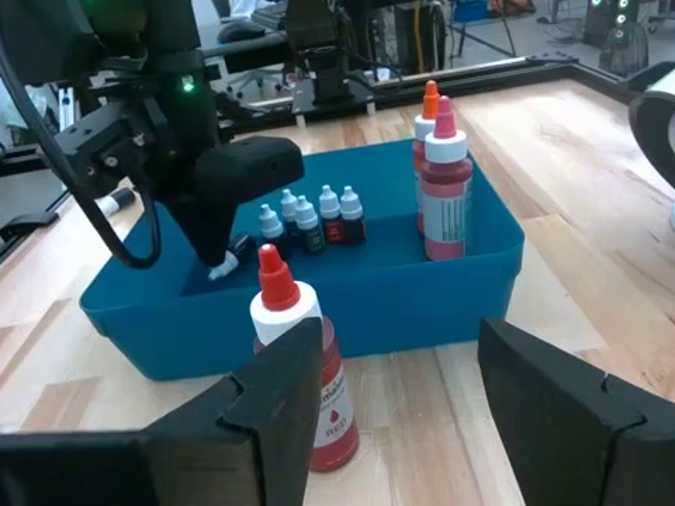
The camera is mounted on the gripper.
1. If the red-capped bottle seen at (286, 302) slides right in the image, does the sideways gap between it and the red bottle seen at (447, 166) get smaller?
Yes
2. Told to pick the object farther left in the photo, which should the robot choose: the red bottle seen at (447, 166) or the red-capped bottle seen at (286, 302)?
The red-capped bottle
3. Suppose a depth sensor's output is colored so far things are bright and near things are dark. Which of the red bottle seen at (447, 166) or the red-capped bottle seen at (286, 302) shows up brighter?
The red bottle
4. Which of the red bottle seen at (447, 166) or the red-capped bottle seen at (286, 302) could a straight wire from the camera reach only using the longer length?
The red bottle
